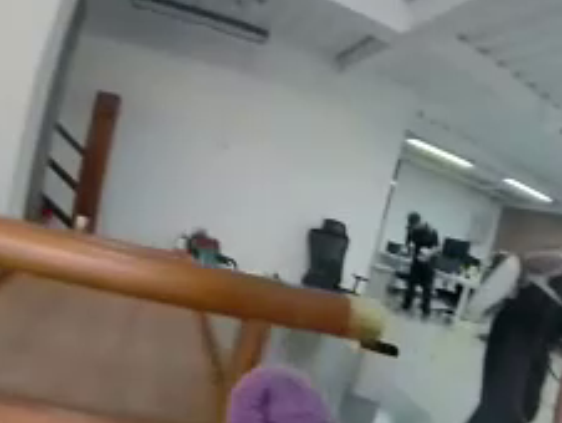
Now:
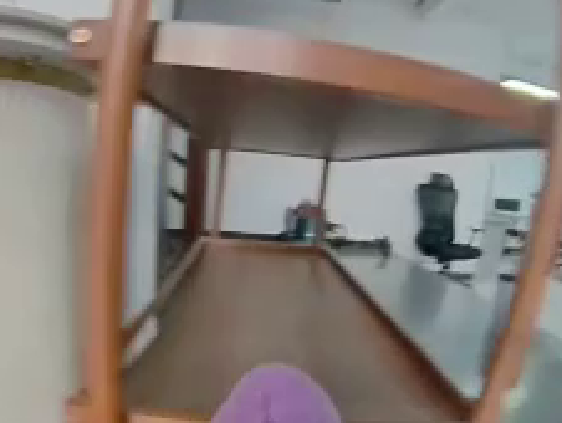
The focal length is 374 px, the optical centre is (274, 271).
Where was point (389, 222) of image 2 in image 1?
[280, 261]
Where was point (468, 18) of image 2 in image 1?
[385, 78]
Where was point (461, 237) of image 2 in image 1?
[346, 282]
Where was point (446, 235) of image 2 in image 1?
[332, 279]
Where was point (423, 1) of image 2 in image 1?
[344, 55]
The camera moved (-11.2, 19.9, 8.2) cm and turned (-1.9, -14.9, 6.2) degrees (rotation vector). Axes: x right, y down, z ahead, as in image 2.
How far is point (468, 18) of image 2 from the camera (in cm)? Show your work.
Same point in image 1: (385, 78)
Lens distortion: too large to triangulate
Depth by eye ≈ 307.1 cm
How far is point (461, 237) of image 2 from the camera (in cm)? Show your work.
Same point in image 1: (346, 282)
Lens distortion: too large to triangulate
Depth by eye ≈ 360.6 cm
